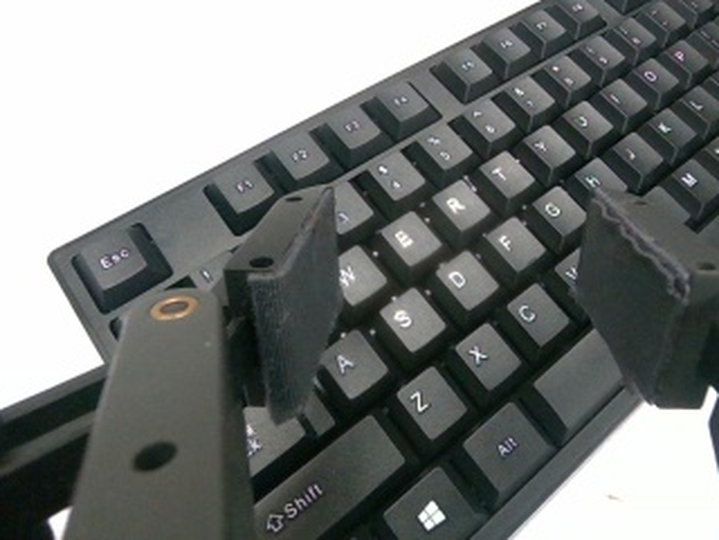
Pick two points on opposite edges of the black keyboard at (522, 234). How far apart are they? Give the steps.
Actual size ≈ 12.9 cm
Edge pixels: (431, 59), (620, 422)
Apparent size = √((620 − 431)² + (422 − 59)²) = 409 px
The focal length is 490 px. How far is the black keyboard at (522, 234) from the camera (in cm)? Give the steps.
Distance from the camera = focal length × actual size / apparent size = 490 × 12.9 / 409 = 15.5 cm
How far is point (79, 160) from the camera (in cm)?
15.6
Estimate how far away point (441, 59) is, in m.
0.169
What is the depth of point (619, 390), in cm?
13.0
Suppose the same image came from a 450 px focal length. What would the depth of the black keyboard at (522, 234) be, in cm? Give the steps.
Distance from the camera = focal length × actual size / apparent size = 450 × 12.9 / 409 = 14.2 cm
